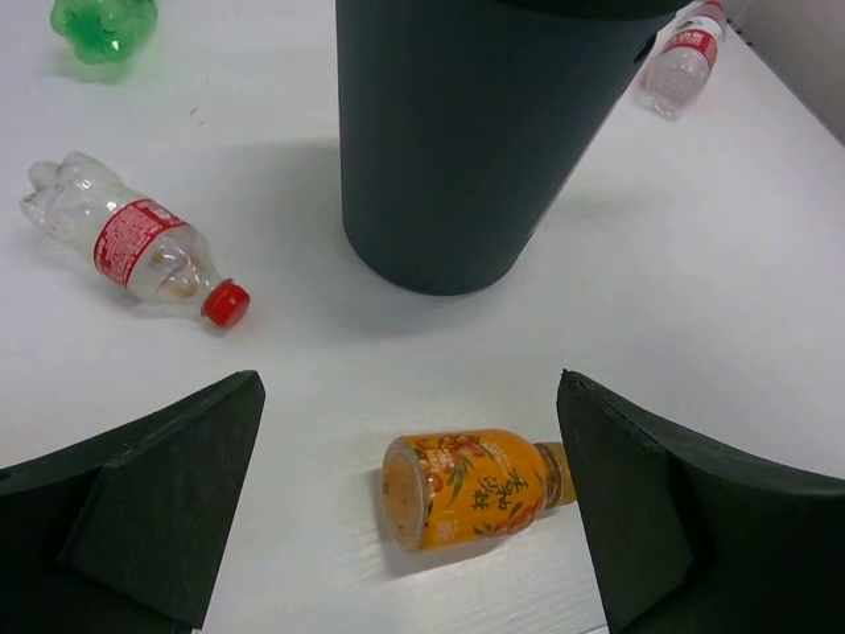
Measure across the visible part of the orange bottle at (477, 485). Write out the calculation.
Physical size: about 5.8 cm
Endpoints: (473, 431), (481, 539)
Size in pixels = sqrt((481 - 473)^2 + (539 - 431)^2) = 108 px
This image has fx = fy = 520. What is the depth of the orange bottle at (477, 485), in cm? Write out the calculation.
Distance from the camera = focal length * physical size / size in pixels = 520 * 5.8 / 108 = 27.9 cm
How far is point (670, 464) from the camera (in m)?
0.082
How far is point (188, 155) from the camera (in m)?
0.436
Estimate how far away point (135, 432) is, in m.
0.096
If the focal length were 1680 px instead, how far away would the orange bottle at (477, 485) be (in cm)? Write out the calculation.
Distance from the camera = focal length * physical size / size in pixels = 1680 * 5.8 / 108 = 90.2 cm
